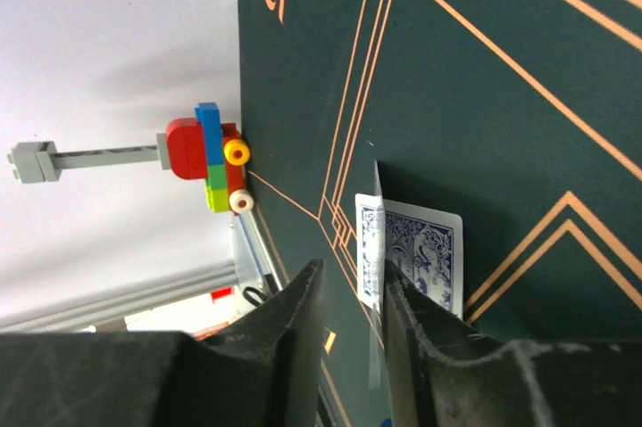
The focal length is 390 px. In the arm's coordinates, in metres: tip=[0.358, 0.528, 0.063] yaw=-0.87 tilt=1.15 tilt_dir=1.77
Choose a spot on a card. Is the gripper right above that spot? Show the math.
Card: pixel (422, 230)
Going straight down, the gripper lands at: (432, 265)
Offset right in the image ≈ -0.007 m
Offset up in the image ≈ 0.013 m
Image right, in the arm's axes = (cos(yaw), sin(yaw)) = (cos(-0.87), sin(-0.87)) = (0.645, -0.764)
Image up, in the arm's axes = (-sin(yaw), cos(yaw)) = (0.764, 0.645)
Move = offset right * image right + offset up * image up = -0.007 * (0.645, -0.764) + 0.013 * (0.764, 0.645) = (0.005, 0.014) m
New position = tip + move = (0.358, 0.528) + (0.005, 0.014) = (0.363, 0.542) m
Distance to move = sqrt(0.005^2 + 0.014^2) = 0.015 m
Lined up (within 0.02 m)? 0.015 < 0.02, so yes
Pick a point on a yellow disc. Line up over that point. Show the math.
Yellow disc: pixel (236, 148)
Going straight down, the gripper lands at: (432, 265)
Offset right in the image ≈ -0.328 m
Offset up in the image ≈ -0.002 m
Image right, in the arm's axes = (cos(yaw), sin(yaw)) = (cos(-0.87), sin(-0.87)) = (0.645, -0.764)
Image up, in the arm's axes = (-sin(yaw), cos(yaw)) = (0.764, 0.645)
Move = offset right * image right + offset up * image up = -0.328 * (0.645, -0.764) + (-0.002) * (0.764, 0.645) = (-0.213, 0.249) m
New position = tip + move = (0.358, 0.528) + (-0.213, 0.249) = (0.145, 0.777) m
Distance to move = sqrt((-0.213)^2 + 0.249^2) = 0.328 m
Lined up before the move (within 0.02 m)? 0.328 >= 0.02, so no
